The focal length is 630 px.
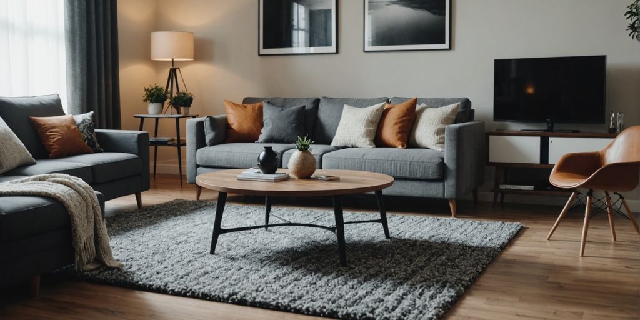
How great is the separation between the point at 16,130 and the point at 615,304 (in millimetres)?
3761

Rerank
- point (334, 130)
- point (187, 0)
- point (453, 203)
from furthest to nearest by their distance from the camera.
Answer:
point (187, 0), point (334, 130), point (453, 203)

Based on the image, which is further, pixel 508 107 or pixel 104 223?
pixel 508 107

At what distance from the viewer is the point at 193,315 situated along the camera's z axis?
2.48 m

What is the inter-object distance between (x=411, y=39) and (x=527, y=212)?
5.90 feet

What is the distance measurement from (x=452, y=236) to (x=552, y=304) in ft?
4.00

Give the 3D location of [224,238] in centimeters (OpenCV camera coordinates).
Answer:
(-57, 47, 371)

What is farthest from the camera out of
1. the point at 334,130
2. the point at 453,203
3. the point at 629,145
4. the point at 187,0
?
the point at 187,0

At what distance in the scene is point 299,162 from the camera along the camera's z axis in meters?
3.52

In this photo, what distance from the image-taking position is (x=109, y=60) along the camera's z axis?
19.2 feet

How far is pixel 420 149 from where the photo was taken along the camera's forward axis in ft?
15.4

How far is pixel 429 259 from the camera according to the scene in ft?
10.6

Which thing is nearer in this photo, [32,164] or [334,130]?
[32,164]

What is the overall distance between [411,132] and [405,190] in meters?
0.59

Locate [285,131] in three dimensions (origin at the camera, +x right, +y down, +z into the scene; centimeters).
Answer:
(-29, -24, 528)

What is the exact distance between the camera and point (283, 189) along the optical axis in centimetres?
317

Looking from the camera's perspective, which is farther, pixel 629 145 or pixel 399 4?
pixel 399 4

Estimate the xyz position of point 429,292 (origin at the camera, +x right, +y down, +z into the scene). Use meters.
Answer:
(0.47, 0.57, 2.67)

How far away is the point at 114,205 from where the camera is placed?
492 cm

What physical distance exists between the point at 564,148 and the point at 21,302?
12.2 ft

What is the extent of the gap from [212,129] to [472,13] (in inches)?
94.3

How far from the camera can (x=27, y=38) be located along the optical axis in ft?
16.9

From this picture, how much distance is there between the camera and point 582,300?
8.60 ft
